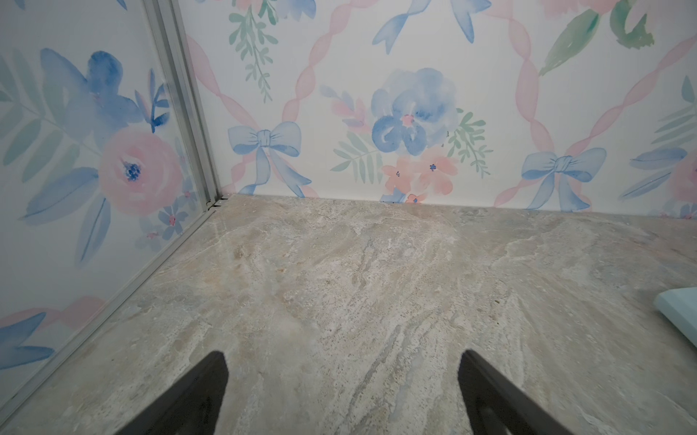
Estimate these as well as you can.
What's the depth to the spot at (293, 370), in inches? Around 8.3 in.
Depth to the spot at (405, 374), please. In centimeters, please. Depth: 21.0 cm.
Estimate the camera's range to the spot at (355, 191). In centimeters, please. 50.7 cm, roughly.
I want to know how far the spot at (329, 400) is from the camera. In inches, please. Estimated at 7.6 in.
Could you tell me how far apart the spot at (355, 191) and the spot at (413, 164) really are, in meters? roughly 0.126 m
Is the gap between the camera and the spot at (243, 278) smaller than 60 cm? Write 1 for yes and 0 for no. 1
